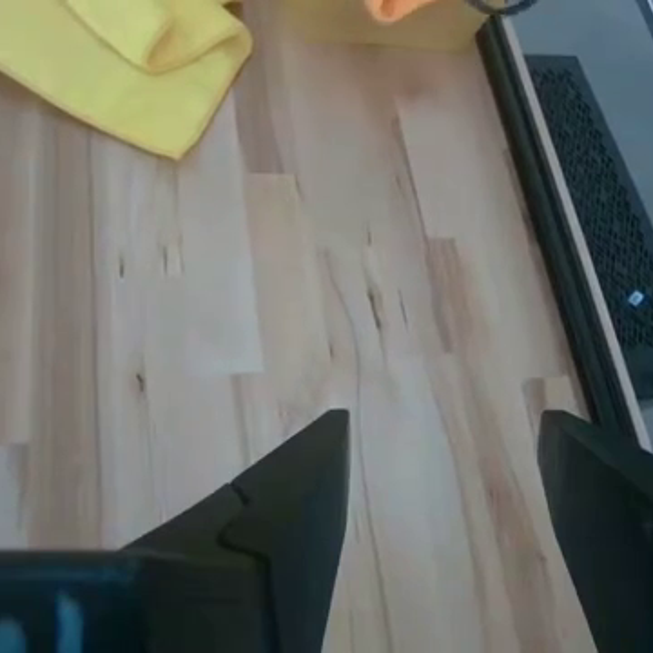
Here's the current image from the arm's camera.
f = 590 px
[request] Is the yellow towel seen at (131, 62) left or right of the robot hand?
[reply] left
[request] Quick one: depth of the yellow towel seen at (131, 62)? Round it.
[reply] 0.42 metres
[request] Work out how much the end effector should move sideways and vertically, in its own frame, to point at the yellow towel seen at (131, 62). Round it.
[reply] 0.20 metres to the left, 0.09 metres up
